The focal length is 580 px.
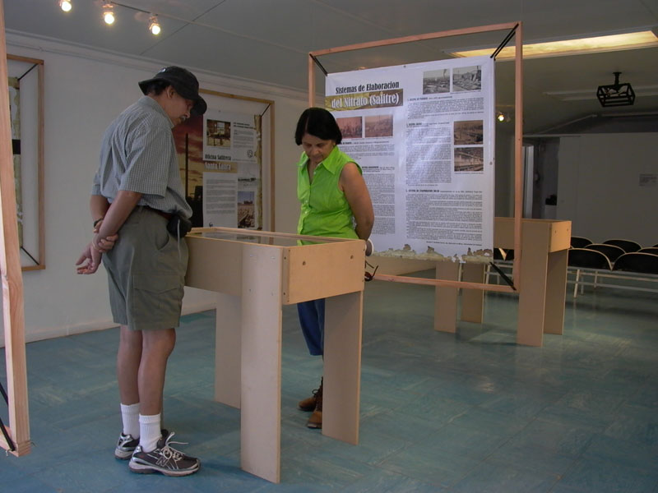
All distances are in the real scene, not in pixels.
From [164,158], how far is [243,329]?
754 mm

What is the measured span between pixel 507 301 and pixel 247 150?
3.22 meters

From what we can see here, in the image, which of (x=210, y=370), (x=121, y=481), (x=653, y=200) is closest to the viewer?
(x=121, y=481)

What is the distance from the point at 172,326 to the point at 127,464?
2.07ft

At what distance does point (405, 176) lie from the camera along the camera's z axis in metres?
3.77

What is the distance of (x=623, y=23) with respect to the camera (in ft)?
14.7

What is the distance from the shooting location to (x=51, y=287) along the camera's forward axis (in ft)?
14.9

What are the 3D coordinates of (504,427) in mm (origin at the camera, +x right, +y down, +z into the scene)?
(878, 907, 2916)

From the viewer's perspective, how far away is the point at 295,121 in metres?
6.75

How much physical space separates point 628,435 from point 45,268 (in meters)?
4.06

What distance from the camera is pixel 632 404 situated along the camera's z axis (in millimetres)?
3277

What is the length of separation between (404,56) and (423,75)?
2.12 metres

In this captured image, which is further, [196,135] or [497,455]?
[196,135]

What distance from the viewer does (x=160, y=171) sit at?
2.21 metres

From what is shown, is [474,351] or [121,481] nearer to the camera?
[121,481]

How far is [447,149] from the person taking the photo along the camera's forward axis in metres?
3.58

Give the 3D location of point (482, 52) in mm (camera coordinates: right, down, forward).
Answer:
(1584, -2009, 6023)

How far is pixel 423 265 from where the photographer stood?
8.66 m

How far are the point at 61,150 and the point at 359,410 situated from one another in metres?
3.26

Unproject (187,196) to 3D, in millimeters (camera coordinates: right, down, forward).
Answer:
(-1335, -468, 5488)

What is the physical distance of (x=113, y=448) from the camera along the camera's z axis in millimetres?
2598

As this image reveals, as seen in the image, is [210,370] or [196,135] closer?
[210,370]

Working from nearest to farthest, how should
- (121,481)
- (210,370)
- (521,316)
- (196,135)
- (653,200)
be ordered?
(121,481) < (210,370) < (521,316) < (196,135) < (653,200)
